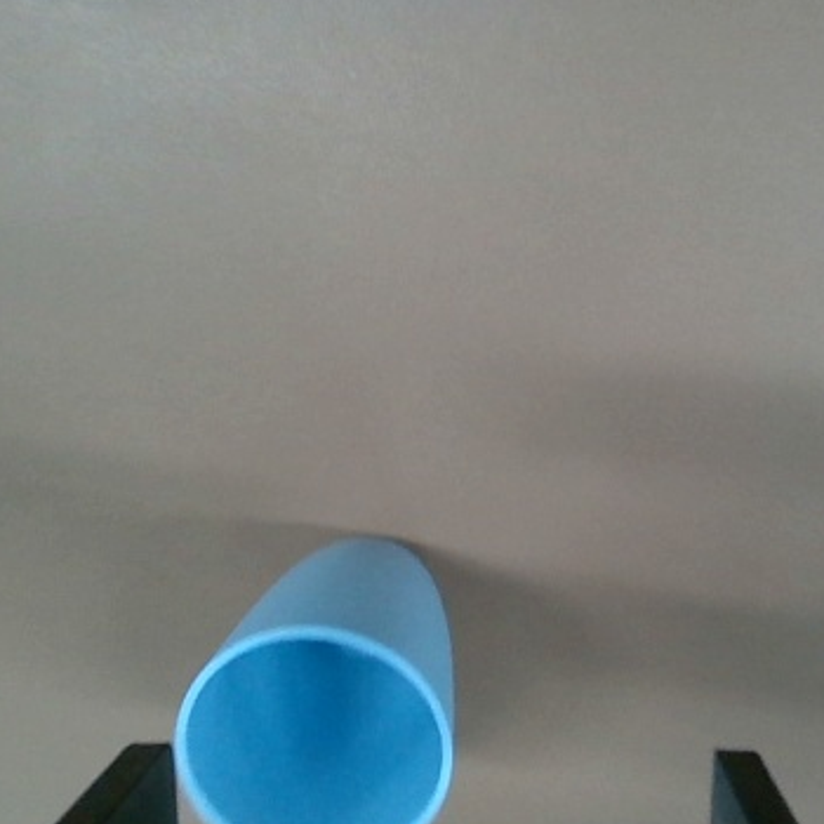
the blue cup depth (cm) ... 31.6
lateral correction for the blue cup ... left
